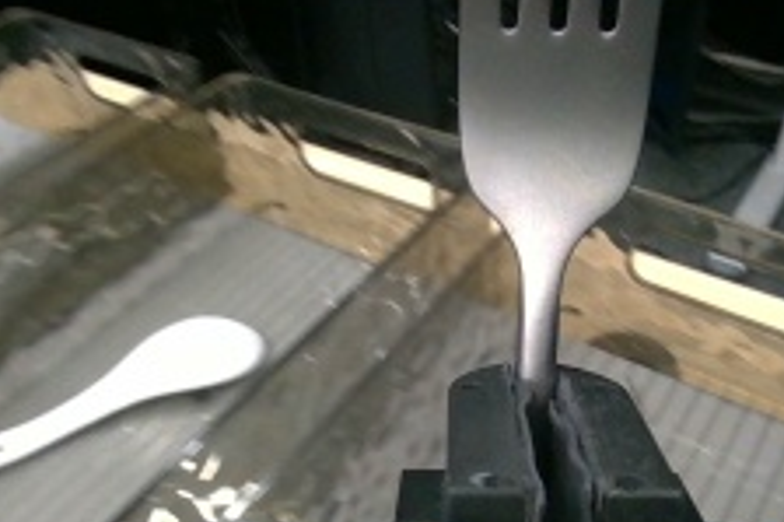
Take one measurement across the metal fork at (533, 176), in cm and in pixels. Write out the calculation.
Physical size ≈ 1.7 cm
Edges: (470, 176), (631, 176)
Size in pixels = 631 − 470 = 161 px
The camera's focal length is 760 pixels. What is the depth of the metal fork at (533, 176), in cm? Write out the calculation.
Distance from the camera = focal length × physical size / size in pixels = 760 × 1.7 / 161 = 8.0 cm
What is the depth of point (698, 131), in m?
1.687
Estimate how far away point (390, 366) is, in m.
0.253
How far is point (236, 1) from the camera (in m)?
1.509
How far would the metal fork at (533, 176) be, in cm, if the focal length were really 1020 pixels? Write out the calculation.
Distance from the camera = focal length × physical size / size in pixels = 1020 × 1.7 / 161 = 10.8 cm
